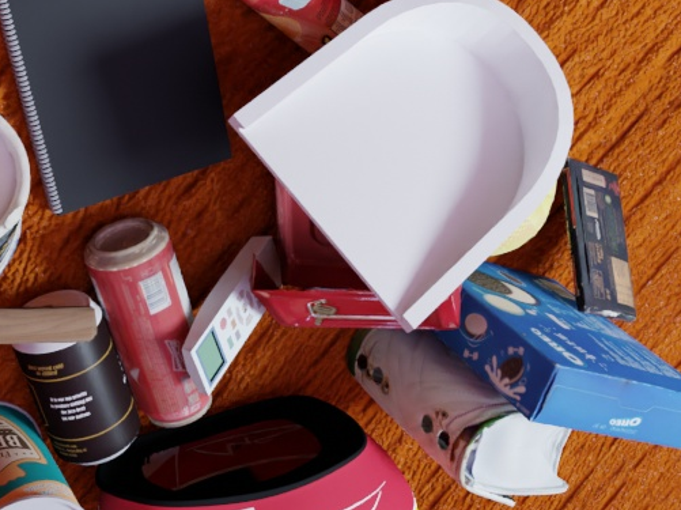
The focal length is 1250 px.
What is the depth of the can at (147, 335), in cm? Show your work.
Opposite edges: (118, 220), (185, 425)
True size parallel to the image plane ≈ 17.1 cm
Apparent size = √((185 - 118)² + (425 - 220)²) = 216 px
Distance = focal length · true size / apparent size = 1250 · 17.1 / 216 = 99.0 cm
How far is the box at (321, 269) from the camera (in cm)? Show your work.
Opposite edges: (276, 216), (459, 323)
True size parallel to the image plane ≈ 17.1 cm
Apparent size = √((459 - 276)² + (323 - 216)²) = 212 px
Distance = focal length · true size / apparent size = 1250 · 17.1 / 212 = 100.8 cm
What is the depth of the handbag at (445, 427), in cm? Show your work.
Opposite edges: (350, 343), (564, 492)
True size parallel to the image plane ≈ 23.1 cm
Apparent size = √((564 - 350)² + (492 - 343)²) = 261 px
Distance = focal length · true size / apparent size = 1250 · 23.1 / 261 = 110.6 cm
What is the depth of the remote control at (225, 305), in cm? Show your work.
Opposite edges: (273, 242), (187, 371)
True size parallel to the image plane ≈ 12.5 cm
Apparent size = √((273 - 187)² + (371 - 242)²) = 155 px
Distance = focal length · true size / apparent size = 1250 · 12.5 / 155 = 100.8 cm
